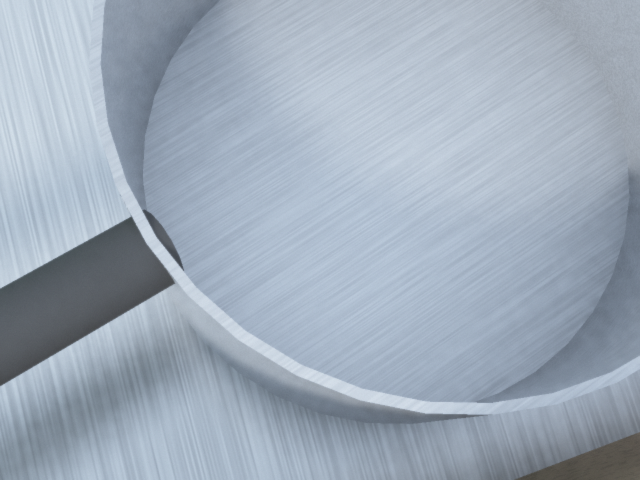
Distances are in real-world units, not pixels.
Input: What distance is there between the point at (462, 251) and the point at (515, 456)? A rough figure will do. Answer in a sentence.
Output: I get 0.08 meters.
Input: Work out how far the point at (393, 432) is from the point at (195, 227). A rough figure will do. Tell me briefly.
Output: Straight line: 0.10 meters.
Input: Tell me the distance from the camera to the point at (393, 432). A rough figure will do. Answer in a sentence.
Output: I'd say 0.38 meters.
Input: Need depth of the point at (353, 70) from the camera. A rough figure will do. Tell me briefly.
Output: Roughly 0.40 meters.
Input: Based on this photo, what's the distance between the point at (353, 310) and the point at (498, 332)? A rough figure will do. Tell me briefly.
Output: roughly 0.05 meters
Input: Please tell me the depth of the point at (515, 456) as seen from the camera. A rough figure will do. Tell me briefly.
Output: Roughly 0.38 meters from the viewpoint.
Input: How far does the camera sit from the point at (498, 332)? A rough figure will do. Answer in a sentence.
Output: I'd say 0.39 meters.
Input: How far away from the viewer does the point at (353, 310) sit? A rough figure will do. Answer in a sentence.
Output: It's about 0.38 meters away.
